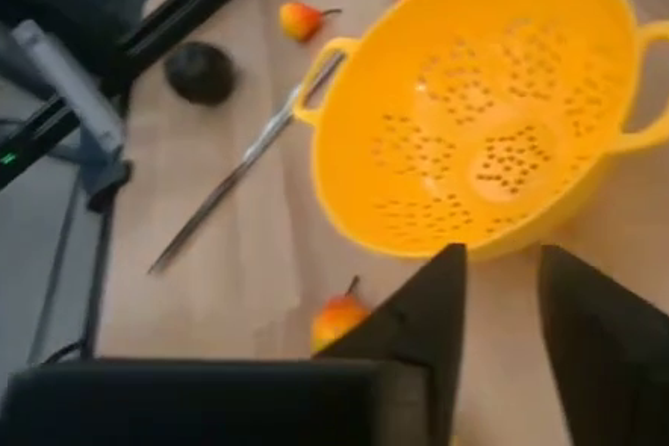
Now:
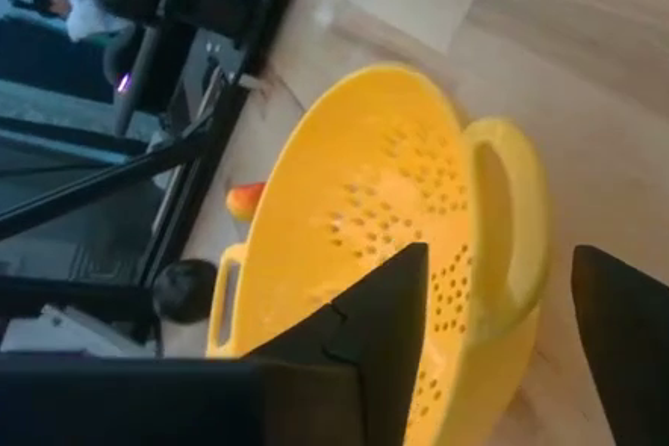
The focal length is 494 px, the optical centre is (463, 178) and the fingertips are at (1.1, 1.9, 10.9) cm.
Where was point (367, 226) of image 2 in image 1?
[451, 78]
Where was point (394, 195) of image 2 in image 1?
[489, 64]
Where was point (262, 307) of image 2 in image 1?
[351, 96]
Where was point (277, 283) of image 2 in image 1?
[367, 88]
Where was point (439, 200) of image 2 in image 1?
[524, 85]
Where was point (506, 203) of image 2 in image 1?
[662, 77]
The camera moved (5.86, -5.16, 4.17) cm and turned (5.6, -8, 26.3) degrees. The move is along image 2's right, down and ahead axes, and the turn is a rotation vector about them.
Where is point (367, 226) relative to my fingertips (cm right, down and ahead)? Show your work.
In image 1: (451, 78)
Lens distortion: small
Corrected for the turn = (451, 78) rotated by (-5.6, 8, -26.3) degrees = (486, 126)
Parallax in x = 486 - 367 = 119 px
Pixels from centre = 486 - 463 = 23 px
Depth = (focal length · move right - pixels from centre · move ahead) / parallax = (494 · 5.86 - 23 · 4.17) / 119 = (2894.84 - 95.91) / 119 = 2798.93 / 119 = 23.5 cm
Right of the camera = (x - centre x) · depth / focal length = (367 - 463) · 23.5 / 494 = -4.6 cm
Down from the camera = (y - centre y) · depth / focal length = (226 - 178) · 23.5 / 494 = 2.3 cm
Offset = (right, down, depth) - fingertips = (-4.6, 2.3, 23.5) - (1.1, 1.9, 10.9) = (-5.7, 0.4, 12.6) cm
Would closing now pinch that exact spot? no
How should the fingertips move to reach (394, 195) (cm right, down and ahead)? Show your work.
In image 1: (489, 64)
Lens distortion: small
Corrected for the turn = (489, 64) rotated by (-5.6, 8, -26.3) degrees = (513, 96)
Parallax in x = 513 - 394 = 119 px
Pixels from centre = 513 - 463 = 50 px
Depth = (focal length · move right - pixels from centre · move ahead) / parallax = (494 · 5.86 - 50 · 4.17) / 119 = (2894.84 - 208.5) / 119 = 2686.34 / 119 = 22.6 cm
Right of the camera = (x - centre x) · depth / focal length = (394 - 463) · 22.6 / 494 = -3.2 cm
Down from the camera = (y - centre y) · depth / focal length = (195 - 178) · 22.6 / 494 = 0.8 cm
Offset = (right, down, depth) - fingertips = (-3.2, 0.8, 22.6) - (1.1, 1.9, 10.9) = (-4.3, -1.1, 11.7) cm
Would closing now pinch that exact spot? no
